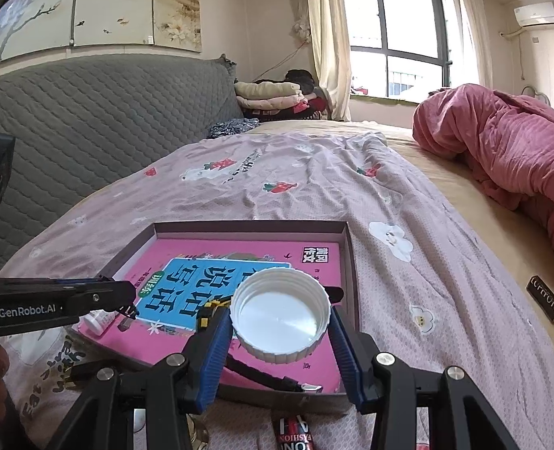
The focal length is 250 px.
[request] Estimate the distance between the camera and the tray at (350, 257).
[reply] Roughly 25.6 cm.
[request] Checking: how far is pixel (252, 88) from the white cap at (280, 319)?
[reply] Roughly 199.0 cm.
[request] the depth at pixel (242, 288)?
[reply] Roughly 12.3 cm.
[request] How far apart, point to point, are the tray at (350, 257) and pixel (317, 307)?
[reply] Roughly 15.0 cm.
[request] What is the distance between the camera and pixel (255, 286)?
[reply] Roughly 12.8 cm.
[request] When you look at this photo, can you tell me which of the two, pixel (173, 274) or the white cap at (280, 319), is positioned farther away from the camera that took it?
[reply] Pixel (173, 274).
